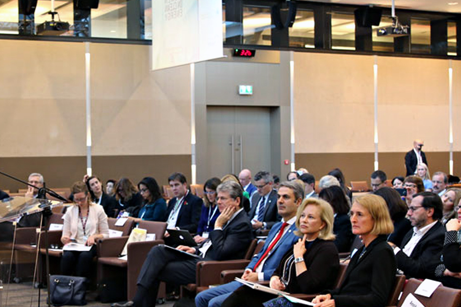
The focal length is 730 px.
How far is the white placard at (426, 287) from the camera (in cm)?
382.4
